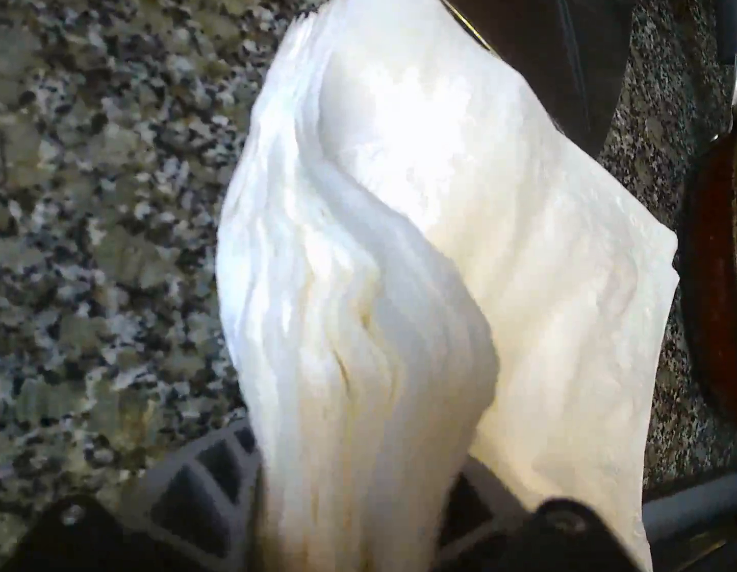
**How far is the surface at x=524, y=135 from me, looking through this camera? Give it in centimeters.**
Roughly 15.2 centimeters.

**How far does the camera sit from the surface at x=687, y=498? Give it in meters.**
Roughly 0.261 meters.

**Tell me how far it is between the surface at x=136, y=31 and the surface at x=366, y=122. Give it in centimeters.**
Roughly 6.5 centimeters.

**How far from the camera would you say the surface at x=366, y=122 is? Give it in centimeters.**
Roughly 13.0 centimeters.

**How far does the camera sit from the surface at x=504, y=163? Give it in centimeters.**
Roughly 15.0 centimeters.

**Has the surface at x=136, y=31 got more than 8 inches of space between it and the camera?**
No.

